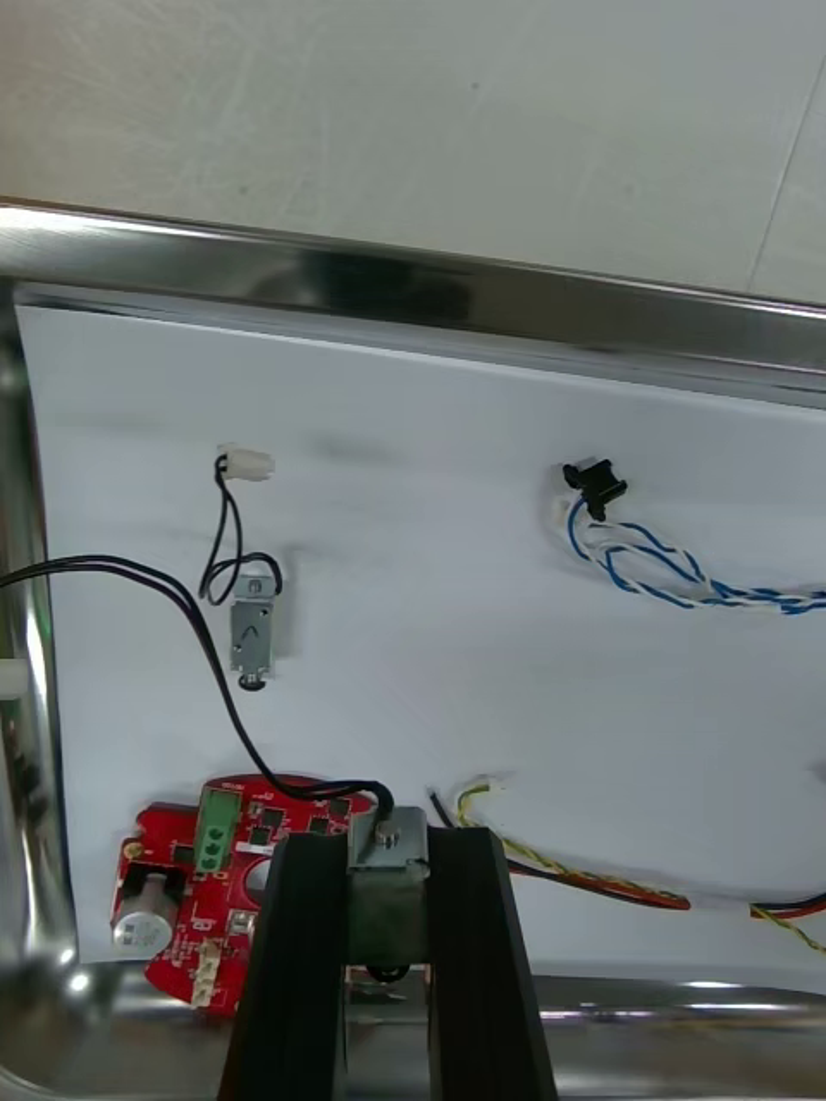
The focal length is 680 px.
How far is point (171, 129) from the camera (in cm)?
12.8
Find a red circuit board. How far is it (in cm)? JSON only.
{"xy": [219, 916], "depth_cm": 20.1}
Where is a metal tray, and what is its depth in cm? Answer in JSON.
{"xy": [59, 1026], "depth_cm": 20.8}
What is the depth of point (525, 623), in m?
0.18
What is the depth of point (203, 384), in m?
0.14
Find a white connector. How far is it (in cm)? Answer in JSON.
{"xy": [241, 465], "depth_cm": 15.3}
